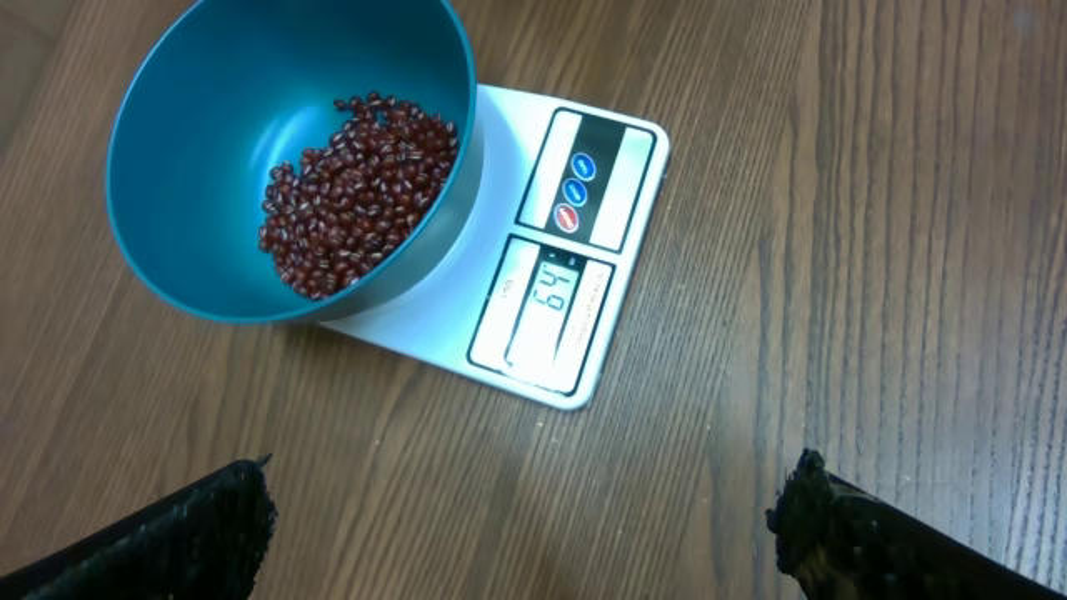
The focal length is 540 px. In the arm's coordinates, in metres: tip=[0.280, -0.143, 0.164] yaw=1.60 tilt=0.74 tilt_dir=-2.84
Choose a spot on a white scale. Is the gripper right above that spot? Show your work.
White scale: at (574, 317)
Where the gripper would land: (617, 459)
Offset right in the image ≈ -0.017 m
Offset up in the image ≈ 0.066 m
Image right, in the arm's axes = (cos(yaw), sin(yaw)) = (cos(1.60), sin(1.60)) = (-0.029, 1.000)
Image up, in the arm's axes = (-sin(yaw), cos(yaw)) = (-1.000, -0.029)
Move = offset right × image right + offset up × image up = -0.017 × (-0.029, 1.000) + 0.066 × (-1.000, -0.029) = (-0.066, -0.019) m
New position = tip + move = (0.280, -0.143) + (-0.066, -0.019) = (0.214, -0.162) m
Length of the move = √((-0.066)² + (-0.019)²) = 0.069 m
Lined up (within 0.02 m)? 0.069 ≥ 0.02, so no
